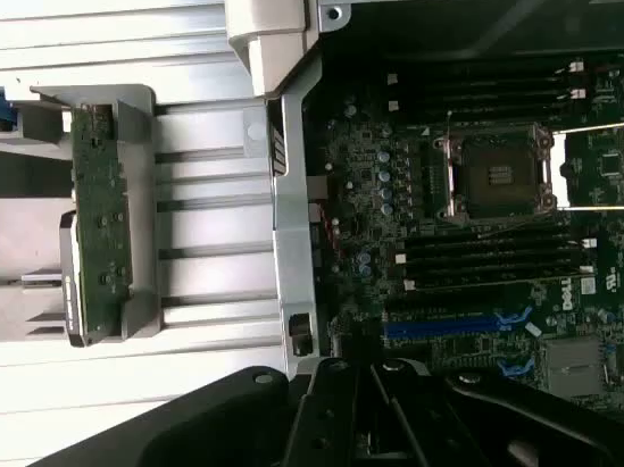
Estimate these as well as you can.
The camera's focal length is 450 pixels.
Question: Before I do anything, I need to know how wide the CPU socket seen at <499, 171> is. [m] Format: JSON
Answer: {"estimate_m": 0.080}

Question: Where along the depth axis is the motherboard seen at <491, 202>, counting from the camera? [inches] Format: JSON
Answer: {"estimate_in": 13.9}

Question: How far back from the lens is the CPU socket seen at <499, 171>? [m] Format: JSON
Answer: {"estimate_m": 0.353}

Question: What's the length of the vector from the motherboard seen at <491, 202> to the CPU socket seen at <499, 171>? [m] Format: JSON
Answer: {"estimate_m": 0.026}

